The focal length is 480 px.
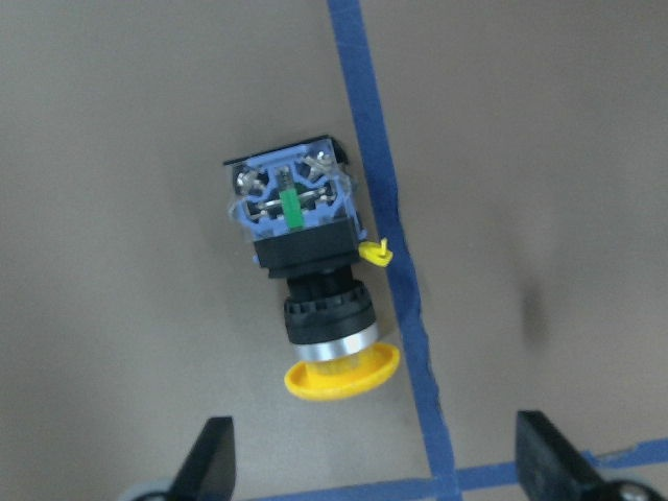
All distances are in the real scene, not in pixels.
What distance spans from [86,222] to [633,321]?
19.8cm

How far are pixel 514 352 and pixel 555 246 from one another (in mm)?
40

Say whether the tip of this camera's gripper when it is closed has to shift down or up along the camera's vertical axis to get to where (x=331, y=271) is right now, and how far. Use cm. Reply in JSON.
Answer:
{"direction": "up", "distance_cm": 5.2}

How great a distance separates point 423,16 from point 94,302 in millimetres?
156

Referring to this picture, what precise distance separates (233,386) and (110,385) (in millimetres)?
51

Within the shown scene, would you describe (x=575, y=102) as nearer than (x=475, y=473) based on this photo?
Yes

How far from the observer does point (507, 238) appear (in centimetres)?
16.4

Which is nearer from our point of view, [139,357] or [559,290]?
[559,290]

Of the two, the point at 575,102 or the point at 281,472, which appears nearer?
the point at 575,102

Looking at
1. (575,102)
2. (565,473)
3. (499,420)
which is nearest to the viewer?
(565,473)

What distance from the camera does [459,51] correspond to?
0.153m

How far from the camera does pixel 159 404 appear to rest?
0.633ft

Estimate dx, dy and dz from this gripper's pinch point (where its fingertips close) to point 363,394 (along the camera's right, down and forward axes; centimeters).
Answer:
(-0.2, -0.4, 2.3)

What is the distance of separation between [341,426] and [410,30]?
0.143 metres

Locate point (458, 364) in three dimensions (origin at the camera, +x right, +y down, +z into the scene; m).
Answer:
(0.045, 0.041, 0.176)

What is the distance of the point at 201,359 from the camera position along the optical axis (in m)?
0.187

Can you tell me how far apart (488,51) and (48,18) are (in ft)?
0.482

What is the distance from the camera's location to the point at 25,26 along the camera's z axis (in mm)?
165

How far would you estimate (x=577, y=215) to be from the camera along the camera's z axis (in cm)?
16.0

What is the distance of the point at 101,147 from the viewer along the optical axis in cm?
17.2

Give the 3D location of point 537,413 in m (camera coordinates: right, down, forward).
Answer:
(0.059, 0.048, 0.142)

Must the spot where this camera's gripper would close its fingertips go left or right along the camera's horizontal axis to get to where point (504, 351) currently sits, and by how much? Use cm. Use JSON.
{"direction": "right", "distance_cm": 4.8}

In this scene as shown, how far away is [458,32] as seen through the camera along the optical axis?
15.1 cm

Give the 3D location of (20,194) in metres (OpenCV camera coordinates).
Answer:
(-0.117, -0.021, 0.179)

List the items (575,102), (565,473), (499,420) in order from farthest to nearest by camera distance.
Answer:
(499,420), (575,102), (565,473)

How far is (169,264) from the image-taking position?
0.179m

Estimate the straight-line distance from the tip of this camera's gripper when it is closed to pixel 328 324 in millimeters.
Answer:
40
